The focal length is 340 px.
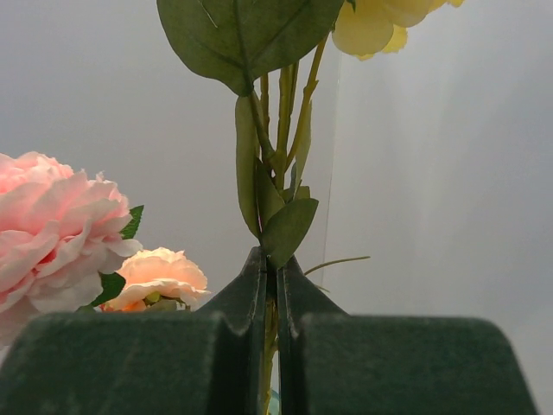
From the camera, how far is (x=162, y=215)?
558 mm

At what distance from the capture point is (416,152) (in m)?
0.43

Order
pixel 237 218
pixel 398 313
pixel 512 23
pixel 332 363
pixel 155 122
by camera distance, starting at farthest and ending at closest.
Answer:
pixel 237 218, pixel 155 122, pixel 398 313, pixel 512 23, pixel 332 363

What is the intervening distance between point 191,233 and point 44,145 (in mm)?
249

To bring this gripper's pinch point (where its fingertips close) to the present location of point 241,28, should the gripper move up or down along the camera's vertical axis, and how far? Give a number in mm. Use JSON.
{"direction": "up", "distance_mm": 74}

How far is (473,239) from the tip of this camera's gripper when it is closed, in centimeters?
29.7

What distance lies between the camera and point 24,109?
46.6 centimetres

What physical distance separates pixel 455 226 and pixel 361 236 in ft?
0.61

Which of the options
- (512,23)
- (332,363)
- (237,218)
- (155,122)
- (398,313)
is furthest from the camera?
(237,218)

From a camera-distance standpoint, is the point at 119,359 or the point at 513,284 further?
the point at 513,284

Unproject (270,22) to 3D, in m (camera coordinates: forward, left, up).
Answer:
(0.101, 0.002, 0.056)

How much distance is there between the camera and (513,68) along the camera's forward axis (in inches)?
12.24

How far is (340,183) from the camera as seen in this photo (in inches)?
23.87

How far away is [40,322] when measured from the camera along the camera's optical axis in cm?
3.5

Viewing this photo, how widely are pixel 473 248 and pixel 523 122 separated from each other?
0.13 m

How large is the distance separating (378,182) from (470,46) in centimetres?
20.9

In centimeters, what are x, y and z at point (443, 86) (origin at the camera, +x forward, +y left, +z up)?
(38.5, -19.1, 14.3)

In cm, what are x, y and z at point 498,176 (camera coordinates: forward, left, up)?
(33.0, -21.7, 3.4)

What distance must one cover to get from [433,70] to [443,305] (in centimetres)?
27.7

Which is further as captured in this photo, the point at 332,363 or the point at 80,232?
the point at 80,232

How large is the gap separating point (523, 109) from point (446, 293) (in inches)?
8.28

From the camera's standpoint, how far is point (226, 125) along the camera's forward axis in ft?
1.82

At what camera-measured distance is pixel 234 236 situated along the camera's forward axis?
605mm

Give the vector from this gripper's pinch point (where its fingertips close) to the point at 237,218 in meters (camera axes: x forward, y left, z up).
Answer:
(0.450, 0.068, 0.007)

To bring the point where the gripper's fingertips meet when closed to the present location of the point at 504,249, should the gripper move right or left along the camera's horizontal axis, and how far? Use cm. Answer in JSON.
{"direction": "right", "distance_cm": 22.2}

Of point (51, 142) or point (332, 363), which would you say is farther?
point (51, 142)

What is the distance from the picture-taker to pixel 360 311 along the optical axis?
561 millimetres
